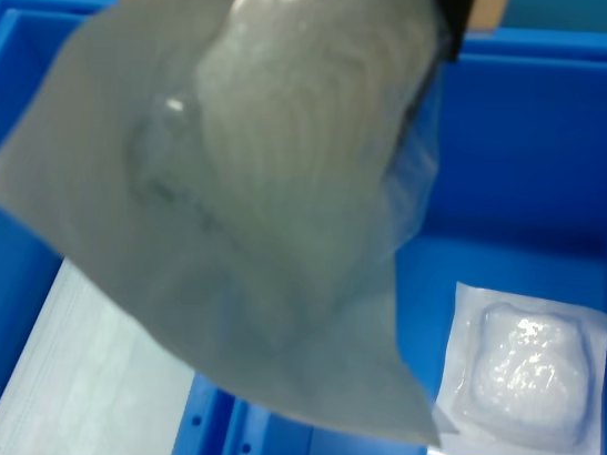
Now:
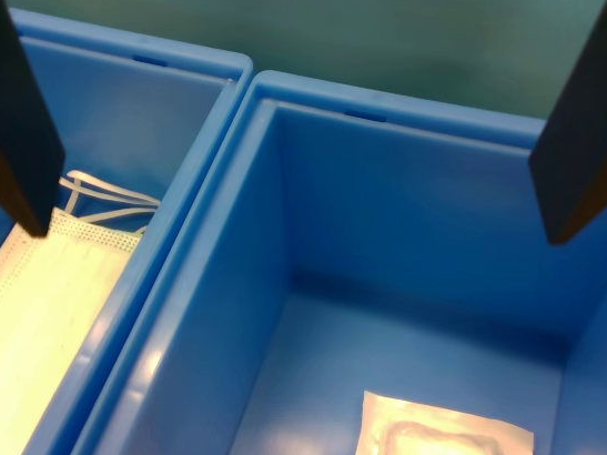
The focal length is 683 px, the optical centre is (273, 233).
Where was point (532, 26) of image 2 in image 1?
out of view
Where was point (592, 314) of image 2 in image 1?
out of view
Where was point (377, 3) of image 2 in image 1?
out of view
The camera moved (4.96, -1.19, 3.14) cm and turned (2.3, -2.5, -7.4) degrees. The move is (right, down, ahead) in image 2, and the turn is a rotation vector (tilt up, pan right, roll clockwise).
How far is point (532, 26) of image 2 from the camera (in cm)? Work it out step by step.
Match in image 1: out of view, so can't triangulate
Depth ≈ 30.4 cm
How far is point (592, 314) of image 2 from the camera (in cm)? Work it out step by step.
Match in image 1: out of view, so can't triangulate
Depth ≈ 29.4 cm
